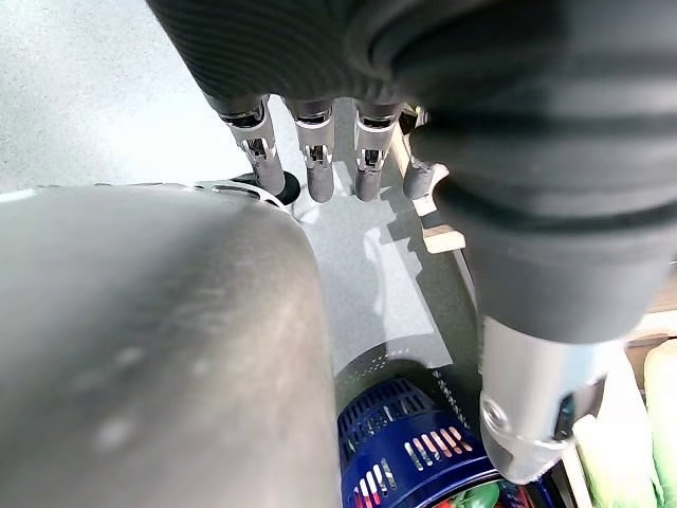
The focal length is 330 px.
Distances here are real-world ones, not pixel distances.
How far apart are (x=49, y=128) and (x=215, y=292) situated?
71.8cm

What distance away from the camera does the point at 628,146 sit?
1.82 inches

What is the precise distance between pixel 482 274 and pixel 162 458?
8.6cm

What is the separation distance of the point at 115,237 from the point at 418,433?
1.627 feet

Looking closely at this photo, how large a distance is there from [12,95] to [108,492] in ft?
2.665

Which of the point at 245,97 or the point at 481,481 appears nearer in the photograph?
the point at 245,97

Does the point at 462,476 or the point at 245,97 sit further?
the point at 462,476

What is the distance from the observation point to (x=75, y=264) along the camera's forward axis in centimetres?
11.1

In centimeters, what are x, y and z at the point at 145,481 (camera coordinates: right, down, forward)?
(-4.5, 4.7, 7.6)

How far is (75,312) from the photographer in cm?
9.8

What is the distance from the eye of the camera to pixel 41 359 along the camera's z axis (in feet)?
0.281

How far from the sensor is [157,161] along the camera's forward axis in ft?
2.071

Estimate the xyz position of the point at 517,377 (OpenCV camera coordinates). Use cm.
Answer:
(4.1, 2.5, 8.0)

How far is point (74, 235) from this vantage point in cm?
12.0

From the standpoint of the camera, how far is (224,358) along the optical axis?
108mm

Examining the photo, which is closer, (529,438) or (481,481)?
(529,438)

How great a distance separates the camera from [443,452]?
44.8 centimetres
